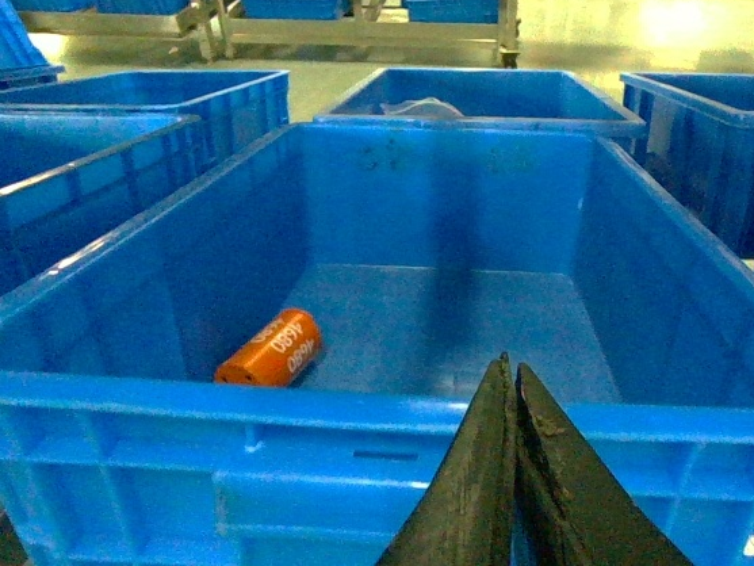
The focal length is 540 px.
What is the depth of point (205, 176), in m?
0.38
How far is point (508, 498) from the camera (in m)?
0.07
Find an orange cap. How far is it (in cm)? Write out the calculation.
Position in the image: (270, 347)
Edges: (253, 337), (291, 381)
Apparent size = √((291 - 253)² + (381 - 337)²) = 58 px
Actual size ≈ 4.5 cm
Distance from the camera = focal length · actual size / apparent size = 540 · 4.5 / 58 = 41.9 cm
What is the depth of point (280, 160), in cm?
50.9
